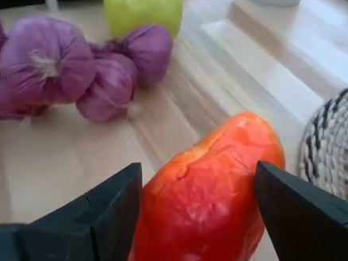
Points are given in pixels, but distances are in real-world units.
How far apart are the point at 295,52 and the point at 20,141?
0.925ft

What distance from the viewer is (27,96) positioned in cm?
14.3

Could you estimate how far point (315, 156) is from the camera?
0.189 metres

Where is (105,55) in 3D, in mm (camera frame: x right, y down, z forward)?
(-49, -54, 184)

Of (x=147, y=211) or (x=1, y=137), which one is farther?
(x=1, y=137)

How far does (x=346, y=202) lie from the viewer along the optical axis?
7.0cm

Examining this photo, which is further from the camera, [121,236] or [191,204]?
[191,204]

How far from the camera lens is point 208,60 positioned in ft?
0.857

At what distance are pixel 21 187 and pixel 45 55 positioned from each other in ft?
0.272

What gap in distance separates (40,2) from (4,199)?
0.818 feet

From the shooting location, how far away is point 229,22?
313mm

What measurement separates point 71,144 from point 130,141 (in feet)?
0.136

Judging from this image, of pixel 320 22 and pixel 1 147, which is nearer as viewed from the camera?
pixel 1 147

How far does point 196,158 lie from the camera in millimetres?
113

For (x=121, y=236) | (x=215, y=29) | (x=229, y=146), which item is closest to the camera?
(x=121, y=236)

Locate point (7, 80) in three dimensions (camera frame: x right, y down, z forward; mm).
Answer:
(-89, -27, 136)

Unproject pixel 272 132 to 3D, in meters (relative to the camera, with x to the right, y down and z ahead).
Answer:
(0.051, 0.001, 0.133)

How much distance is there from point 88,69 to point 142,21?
0.094 metres

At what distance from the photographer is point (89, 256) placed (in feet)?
0.186

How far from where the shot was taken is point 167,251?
96 mm

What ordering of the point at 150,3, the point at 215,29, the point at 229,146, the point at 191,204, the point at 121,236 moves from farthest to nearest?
the point at 215,29 → the point at 150,3 → the point at 229,146 → the point at 191,204 → the point at 121,236

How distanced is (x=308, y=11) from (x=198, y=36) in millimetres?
184

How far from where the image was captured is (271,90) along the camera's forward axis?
0.789 feet
